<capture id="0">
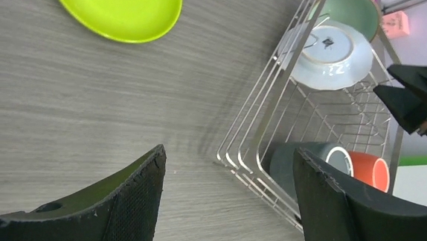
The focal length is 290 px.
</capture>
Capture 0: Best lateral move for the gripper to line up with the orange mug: right.
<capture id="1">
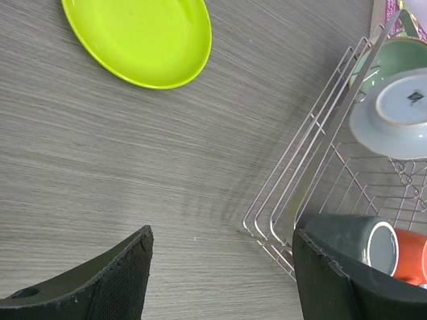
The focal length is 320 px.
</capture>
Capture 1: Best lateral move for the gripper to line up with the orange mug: right.
